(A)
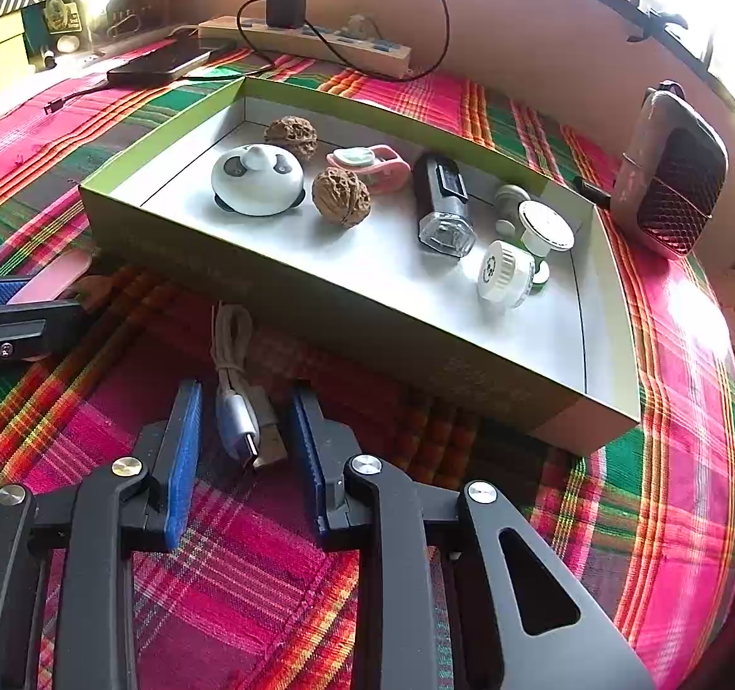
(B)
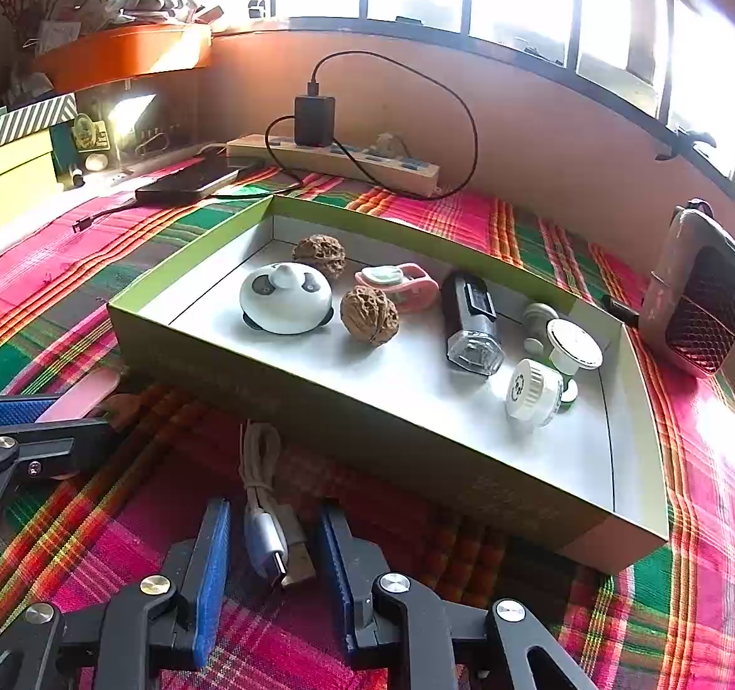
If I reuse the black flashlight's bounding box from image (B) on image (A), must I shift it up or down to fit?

Up

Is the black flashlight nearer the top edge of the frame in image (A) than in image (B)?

Yes

